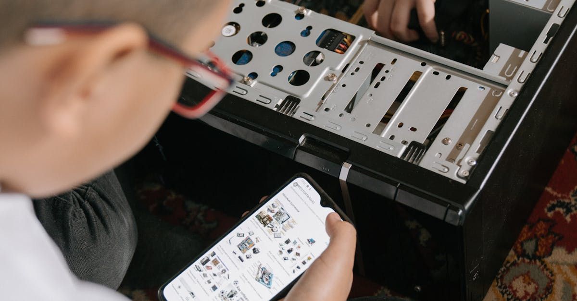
- Given the point at (408, 26) and the point at (470, 121), return the one farther from the camera.
- Farther: the point at (408, 26)
- How far back from the lens is the smartphone?
- The camera is 643 mm from the smartphone.
- What is the depth value of the point at (464, 220)?
- Looks like 575 mm.
- Along the viewing direction, how far away is the point at (462, 77)?
- 643 mm or so.
- From the smartphone @ (260, 249), how far is the point at (462, 77)?
- 184 mm or so.
- How far is it from the point at (408, 26) over to the point at (464, 220)?
- That's roughly 204 mm.
